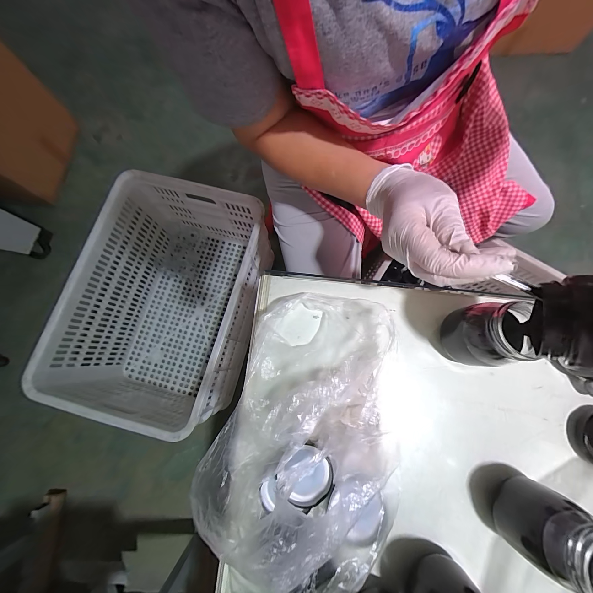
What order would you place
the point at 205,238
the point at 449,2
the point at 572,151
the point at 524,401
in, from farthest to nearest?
the point at 572,151 > the point at 205,238 > the point at 524,401 > the point at 449,2

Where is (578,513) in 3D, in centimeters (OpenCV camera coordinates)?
(24.9, 19.2, 22.8)

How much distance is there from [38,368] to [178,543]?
722 millimetres

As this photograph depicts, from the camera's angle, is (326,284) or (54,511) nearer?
(326,284)

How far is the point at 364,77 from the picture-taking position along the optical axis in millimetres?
227

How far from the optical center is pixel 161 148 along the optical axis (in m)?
1.126

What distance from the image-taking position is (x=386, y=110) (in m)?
0.299

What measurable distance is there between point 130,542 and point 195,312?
74.0 cm

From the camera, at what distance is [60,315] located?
669mm

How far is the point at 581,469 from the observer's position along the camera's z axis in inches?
11.34

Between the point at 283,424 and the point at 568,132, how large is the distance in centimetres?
174.7

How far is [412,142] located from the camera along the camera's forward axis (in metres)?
0.383

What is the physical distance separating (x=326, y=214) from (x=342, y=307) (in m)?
0.182

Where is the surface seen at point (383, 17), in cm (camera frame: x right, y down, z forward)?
(6.1, -19.7, 18.2)

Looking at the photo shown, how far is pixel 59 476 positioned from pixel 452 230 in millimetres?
1330

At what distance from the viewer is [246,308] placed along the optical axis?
818 mm

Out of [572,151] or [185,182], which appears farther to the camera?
[572,151]

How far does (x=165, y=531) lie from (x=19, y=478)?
19.00 inches

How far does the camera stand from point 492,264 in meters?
0.182

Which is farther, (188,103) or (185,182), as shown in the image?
(188,103)

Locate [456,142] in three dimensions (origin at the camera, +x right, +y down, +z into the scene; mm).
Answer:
(273, -264, 441)

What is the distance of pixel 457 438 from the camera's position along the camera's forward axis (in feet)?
0.980

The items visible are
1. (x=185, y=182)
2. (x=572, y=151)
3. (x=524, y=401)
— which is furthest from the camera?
(x=572, y=151)
